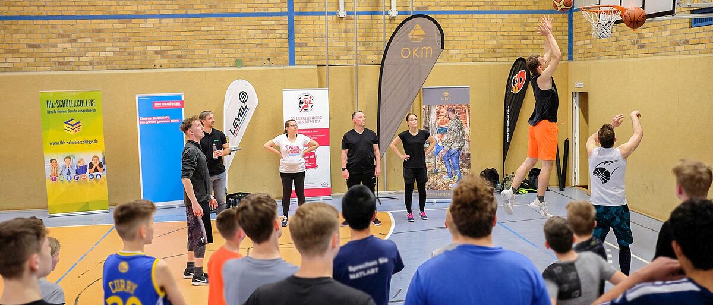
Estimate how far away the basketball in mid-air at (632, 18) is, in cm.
740.6
